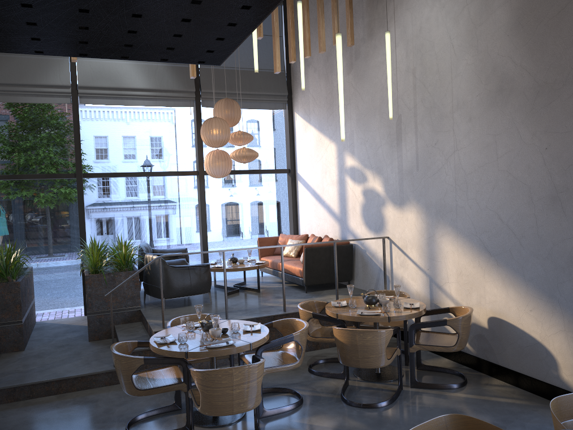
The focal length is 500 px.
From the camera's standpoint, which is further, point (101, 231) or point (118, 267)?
point (101, 231)

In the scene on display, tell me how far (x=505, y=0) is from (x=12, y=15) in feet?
16.8

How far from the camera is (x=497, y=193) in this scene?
16.8 feet

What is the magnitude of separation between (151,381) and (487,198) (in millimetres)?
3766

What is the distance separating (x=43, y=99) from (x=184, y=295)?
4140 mm

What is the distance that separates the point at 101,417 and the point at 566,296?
14.4 ft

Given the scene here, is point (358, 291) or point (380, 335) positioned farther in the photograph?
point (358, 291)

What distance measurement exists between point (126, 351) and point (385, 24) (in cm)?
522

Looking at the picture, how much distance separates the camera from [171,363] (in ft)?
13.9

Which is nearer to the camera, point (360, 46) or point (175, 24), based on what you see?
point (175, 24)

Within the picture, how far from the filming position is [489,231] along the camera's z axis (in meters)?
5.25

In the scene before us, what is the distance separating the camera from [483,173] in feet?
17.3

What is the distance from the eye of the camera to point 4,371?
5.65 m

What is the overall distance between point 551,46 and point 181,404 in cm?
480

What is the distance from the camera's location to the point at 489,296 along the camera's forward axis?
5.30m

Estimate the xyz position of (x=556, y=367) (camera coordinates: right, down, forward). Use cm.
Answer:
(247, 139, 459)

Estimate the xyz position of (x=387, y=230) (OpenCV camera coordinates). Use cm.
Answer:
(141, 22, 701)

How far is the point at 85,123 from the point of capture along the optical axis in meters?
24.3

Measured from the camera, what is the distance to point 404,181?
658 cm

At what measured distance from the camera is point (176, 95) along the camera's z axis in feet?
29.3

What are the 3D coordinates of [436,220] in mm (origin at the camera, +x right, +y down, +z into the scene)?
(1803, 71, 6016)

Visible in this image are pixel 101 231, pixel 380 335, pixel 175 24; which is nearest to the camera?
pixel 175 24

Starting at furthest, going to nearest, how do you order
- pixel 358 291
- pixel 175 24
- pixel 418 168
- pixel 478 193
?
1. pixel 358 291
2. pixel 418 168
3. pixel 478 193
4. pixel 175 24
